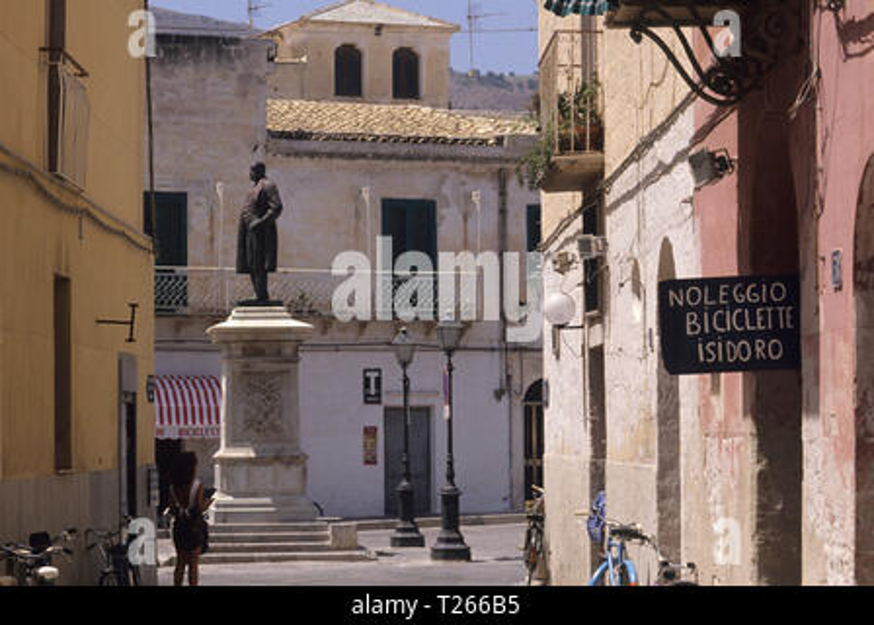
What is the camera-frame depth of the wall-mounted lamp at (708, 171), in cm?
1352.3
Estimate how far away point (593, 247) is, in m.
20.703
